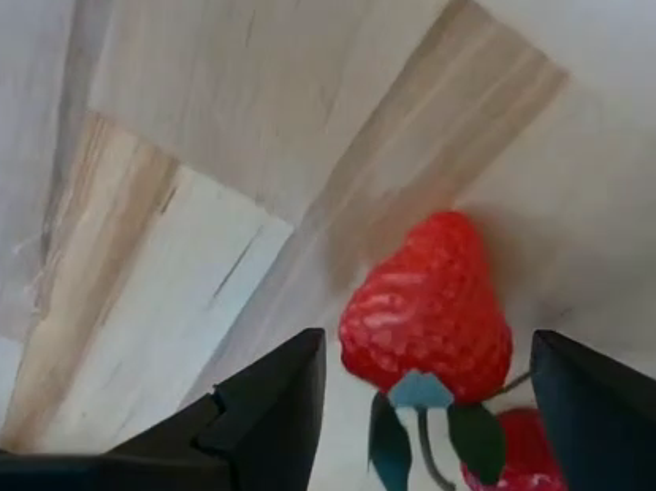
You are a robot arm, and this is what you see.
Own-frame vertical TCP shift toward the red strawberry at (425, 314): up
